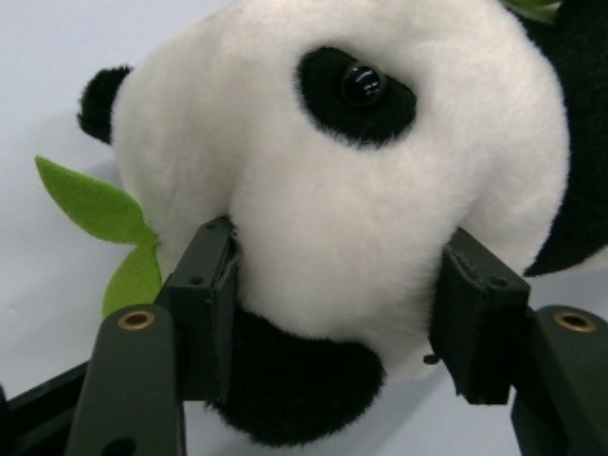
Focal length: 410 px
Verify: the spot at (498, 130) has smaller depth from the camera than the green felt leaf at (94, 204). Yep
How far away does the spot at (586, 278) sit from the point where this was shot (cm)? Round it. The depth is 22cm.
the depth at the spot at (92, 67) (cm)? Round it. The depth is 20cm.
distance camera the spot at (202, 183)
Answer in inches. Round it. About 4in from the camera.
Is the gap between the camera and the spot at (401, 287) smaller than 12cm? Yep
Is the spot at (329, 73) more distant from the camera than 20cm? Nope
